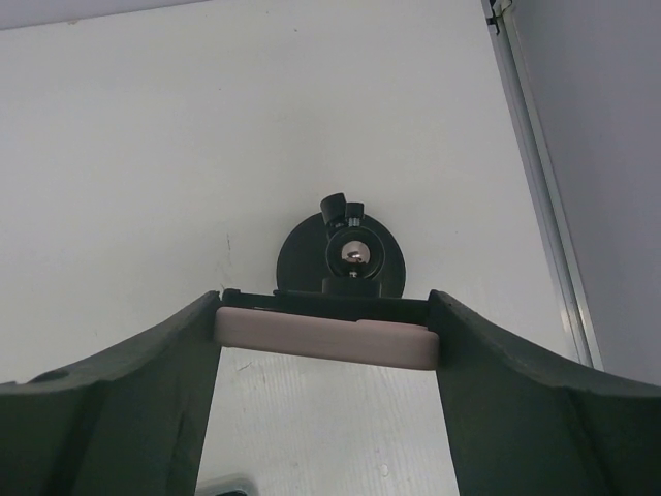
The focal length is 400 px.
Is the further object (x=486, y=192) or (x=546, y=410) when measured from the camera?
(x=486, y=192)

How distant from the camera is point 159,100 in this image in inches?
15.01

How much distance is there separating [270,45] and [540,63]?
26.9cm

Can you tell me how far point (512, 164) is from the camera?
14.87 inches

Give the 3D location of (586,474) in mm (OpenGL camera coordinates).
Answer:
(38, -33, -60)

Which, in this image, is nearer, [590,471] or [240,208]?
[590,471]

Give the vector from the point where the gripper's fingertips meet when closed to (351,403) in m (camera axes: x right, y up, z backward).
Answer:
(0.018, -0.111, -0.194)

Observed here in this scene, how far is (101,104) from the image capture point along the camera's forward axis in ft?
1.25

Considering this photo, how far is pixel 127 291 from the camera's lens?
0.35m

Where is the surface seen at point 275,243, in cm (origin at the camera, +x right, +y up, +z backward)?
(-5.1, 0.9, -36.3)

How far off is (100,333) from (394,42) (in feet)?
1.26

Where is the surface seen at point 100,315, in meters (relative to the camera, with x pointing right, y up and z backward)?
(-0.203, -0.055, -0.351)

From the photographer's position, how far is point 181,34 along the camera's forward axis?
0.39 m

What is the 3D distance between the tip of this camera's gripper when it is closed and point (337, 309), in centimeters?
0.6

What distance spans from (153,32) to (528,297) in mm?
436

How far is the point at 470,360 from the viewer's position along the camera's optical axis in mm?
102

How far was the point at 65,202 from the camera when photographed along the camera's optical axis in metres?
0.36

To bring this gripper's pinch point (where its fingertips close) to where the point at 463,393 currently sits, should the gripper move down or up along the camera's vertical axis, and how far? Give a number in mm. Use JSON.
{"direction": "down", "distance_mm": 20}

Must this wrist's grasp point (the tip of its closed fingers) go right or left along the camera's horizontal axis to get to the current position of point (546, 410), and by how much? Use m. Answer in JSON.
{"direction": "right", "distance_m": 0.037}

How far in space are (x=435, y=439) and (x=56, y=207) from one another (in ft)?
1.30

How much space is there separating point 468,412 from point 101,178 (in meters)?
0.38

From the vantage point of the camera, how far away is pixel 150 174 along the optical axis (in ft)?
1.22

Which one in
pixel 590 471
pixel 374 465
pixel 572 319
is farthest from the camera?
pixel 572 319

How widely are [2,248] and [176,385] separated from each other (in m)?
0.37

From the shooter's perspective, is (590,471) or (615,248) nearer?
(590,471)

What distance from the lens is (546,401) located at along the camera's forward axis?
6.6 cm

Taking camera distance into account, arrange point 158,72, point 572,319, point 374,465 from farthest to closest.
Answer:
1. point 158,72
2. point 572,319
3. point 374,465
